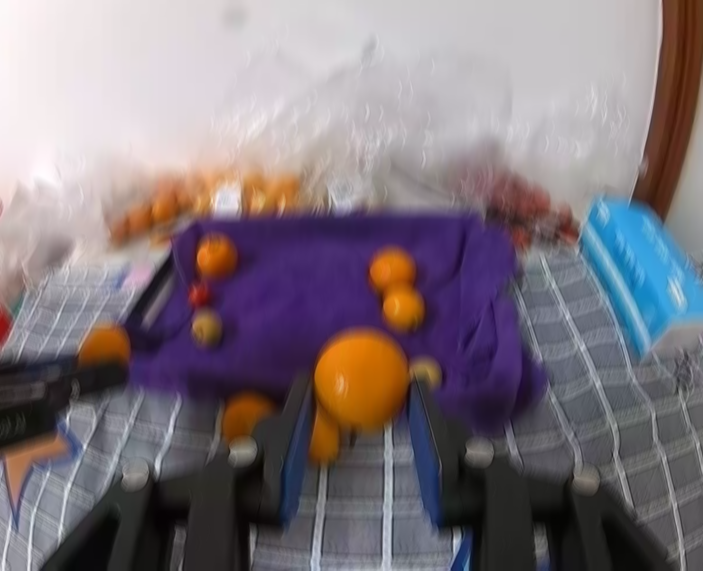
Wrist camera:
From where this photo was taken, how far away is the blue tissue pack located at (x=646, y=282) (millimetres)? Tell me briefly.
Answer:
Roughly 222 millimeters.
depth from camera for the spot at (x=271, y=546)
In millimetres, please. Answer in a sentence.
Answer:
It's roughly 176 millimeters from the lens.
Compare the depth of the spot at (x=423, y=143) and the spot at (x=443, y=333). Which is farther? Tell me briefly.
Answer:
the spot at (x=423, y=143)
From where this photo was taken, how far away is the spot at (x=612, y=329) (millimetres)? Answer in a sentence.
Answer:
That's 247 millimeters.
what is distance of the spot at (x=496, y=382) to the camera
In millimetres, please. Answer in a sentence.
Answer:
That's 211 millimeters.
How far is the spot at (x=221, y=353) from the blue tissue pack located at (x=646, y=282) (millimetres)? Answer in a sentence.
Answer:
They're about 364 millimeters apart.
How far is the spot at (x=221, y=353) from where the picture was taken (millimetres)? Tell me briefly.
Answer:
289 millimeters from the camera.
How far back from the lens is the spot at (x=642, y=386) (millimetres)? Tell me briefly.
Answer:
Around 211 millimeters.
